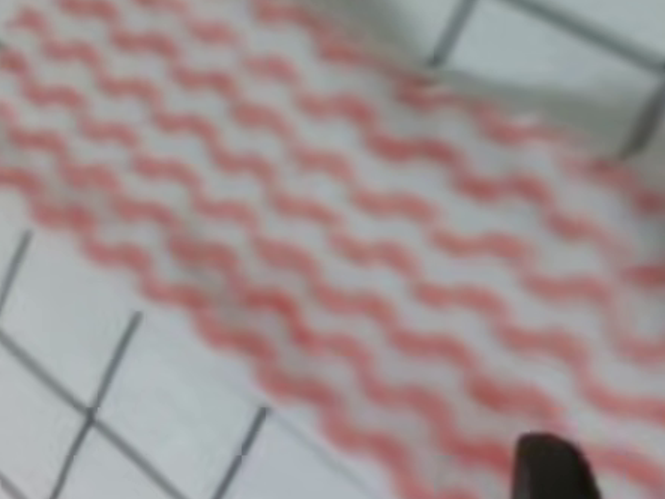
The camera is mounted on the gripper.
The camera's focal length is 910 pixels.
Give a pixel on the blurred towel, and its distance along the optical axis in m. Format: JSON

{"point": [338, 211], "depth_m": 0.223}

